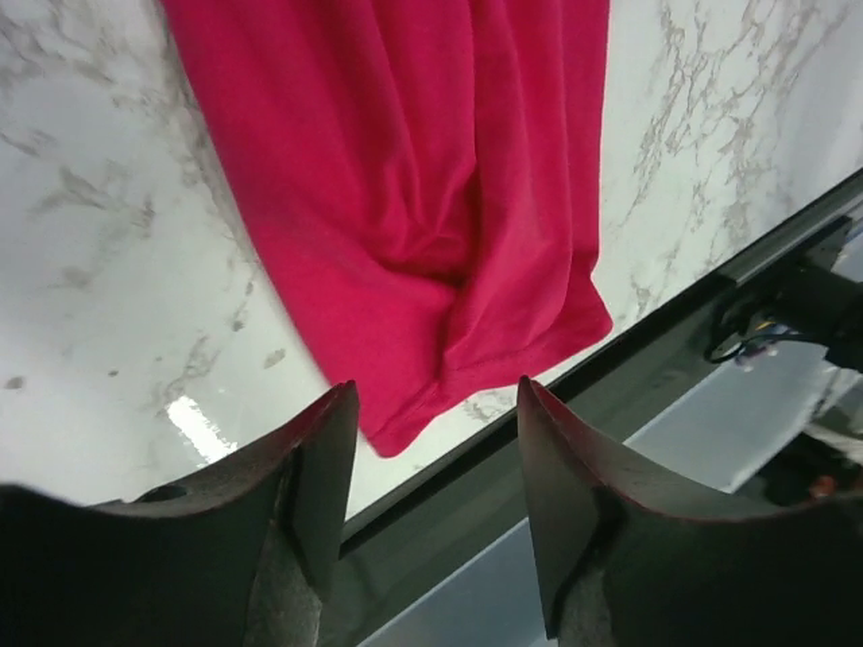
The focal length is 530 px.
<question>Work out how far the cloth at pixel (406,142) is from the camera's viewpoint.</question>
<answer>18.2 cm</answer>
<question>Left/right offset of the cloth with respect to the end effector?</question>
<answer>left by 0.9 cm</answer>
